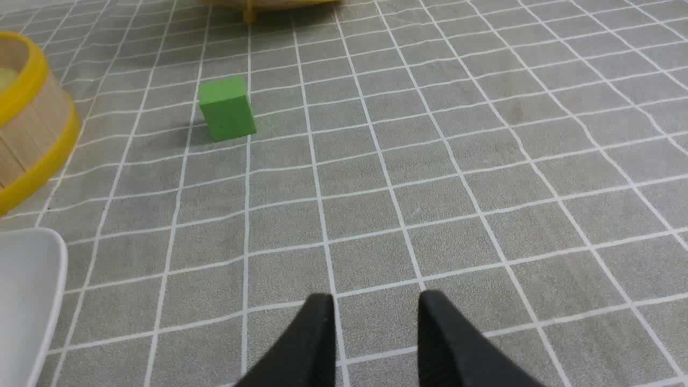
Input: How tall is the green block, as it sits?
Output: 1.4 inches
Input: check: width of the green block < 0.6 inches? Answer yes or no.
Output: no
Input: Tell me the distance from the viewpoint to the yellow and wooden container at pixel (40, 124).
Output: 14.6 inches
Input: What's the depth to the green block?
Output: 14.6 inches
